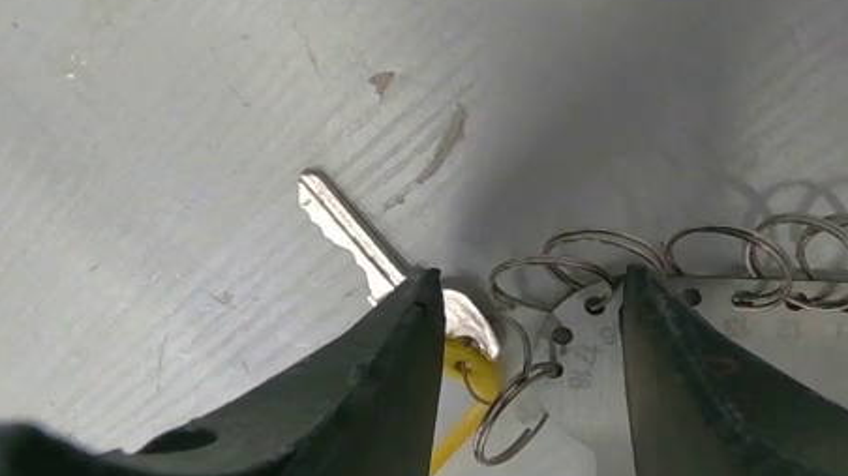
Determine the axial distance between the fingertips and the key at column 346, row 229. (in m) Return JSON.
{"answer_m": 0.016}
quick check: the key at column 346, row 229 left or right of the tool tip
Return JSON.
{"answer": "left"}
